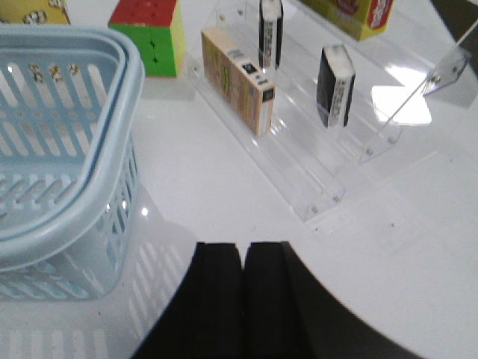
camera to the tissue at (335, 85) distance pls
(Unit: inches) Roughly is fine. 14 in
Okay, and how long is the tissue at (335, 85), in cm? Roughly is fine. 8 cm
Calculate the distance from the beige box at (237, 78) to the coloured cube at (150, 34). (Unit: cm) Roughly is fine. 15 cm
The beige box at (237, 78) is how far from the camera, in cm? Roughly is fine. 47 cm
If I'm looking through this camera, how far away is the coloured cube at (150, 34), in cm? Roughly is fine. 52 cm
